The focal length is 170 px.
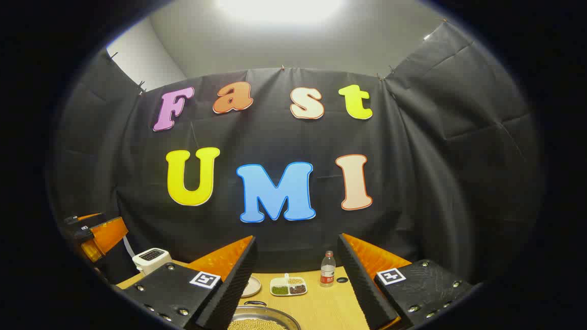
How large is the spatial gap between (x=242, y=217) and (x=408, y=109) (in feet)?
3.707

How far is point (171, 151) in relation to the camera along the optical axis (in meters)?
0.680

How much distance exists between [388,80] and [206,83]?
127.2cm

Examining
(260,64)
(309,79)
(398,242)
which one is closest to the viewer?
(398,242)

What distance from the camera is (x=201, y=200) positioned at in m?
0.659

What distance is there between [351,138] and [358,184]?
272mm

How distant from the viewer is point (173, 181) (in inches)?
25.66

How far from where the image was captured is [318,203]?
0.732 metres

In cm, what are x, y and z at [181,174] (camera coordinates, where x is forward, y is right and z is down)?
(66.5, -55.1, 4.6)

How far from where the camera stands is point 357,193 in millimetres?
748

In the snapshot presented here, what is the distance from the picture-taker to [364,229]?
2.365 feet

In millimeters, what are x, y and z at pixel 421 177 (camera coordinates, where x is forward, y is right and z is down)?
(638, 646, 66)

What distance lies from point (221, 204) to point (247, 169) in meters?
0.224

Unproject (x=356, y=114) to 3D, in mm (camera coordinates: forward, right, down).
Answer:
(843, 358, -331)

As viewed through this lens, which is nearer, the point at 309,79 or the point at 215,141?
the point at 215,141

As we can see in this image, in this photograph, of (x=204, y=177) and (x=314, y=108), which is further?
(x=314, y=108)

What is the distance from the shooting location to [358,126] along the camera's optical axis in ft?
2.695

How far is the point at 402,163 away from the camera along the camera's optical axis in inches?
29.50

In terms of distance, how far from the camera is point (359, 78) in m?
0.916

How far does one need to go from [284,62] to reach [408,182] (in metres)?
2.207

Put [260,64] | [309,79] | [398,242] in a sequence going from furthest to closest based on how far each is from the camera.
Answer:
[260,64] → [309,79] → [398,242]

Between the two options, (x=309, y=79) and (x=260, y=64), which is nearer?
(x=309, y=79)

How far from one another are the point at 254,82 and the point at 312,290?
48.43 inches
